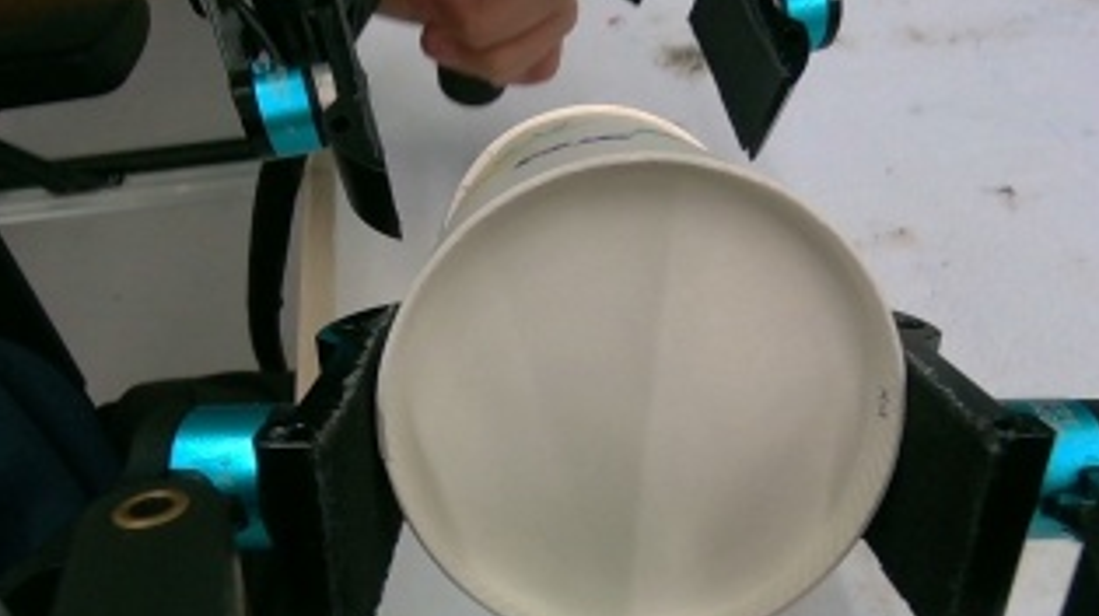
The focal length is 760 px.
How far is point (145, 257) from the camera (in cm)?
123.9
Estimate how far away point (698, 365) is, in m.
0.085
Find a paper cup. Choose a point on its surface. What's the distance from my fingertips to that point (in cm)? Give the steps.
Where the fingertips would meet: at (619, 446), depth ≈ 11.2 cm
Paper cup: at (645, 369), depth ≈ 8.5 cm
Ahead = object depth - fingertip depth = 8.5 - 11.2 = -2.7 cm
Right of the fingertips ≈ 0.1 cm
Down from the fingertips ≈ -1.0 cm
Straight-line distance = √(ahead² + right² + down²) = √((-2.7)² + 0.1² + (-1.0)²) = 2.9 cm
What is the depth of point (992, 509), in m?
0.075
